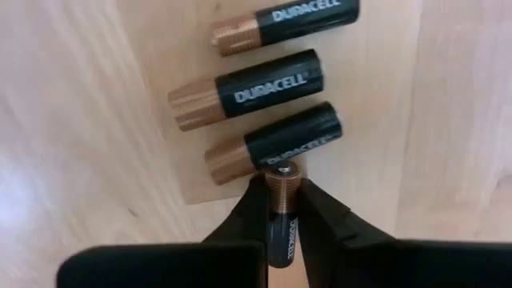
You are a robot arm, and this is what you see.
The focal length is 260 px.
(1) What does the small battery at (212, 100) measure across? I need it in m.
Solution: ~0.01 meters
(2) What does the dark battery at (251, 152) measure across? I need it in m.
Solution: ~0.01 meters
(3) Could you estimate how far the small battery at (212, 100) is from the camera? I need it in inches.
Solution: ~3 inches
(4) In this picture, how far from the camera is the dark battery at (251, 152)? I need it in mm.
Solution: ~78 millimeters
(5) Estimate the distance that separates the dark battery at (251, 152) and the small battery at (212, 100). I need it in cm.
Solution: ~2 centimeters
